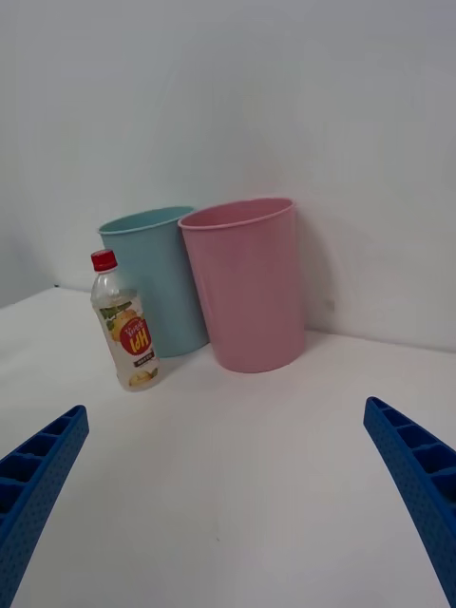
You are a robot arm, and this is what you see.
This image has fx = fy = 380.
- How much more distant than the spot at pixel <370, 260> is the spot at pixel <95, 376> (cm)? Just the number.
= 9.2
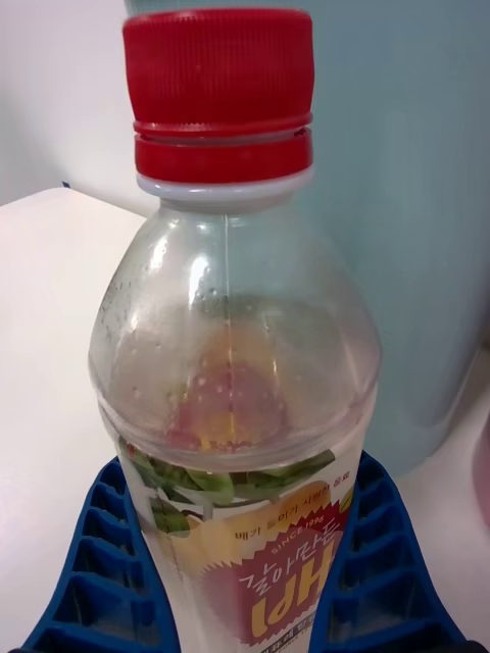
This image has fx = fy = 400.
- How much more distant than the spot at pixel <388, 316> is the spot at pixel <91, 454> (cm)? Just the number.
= 11.2
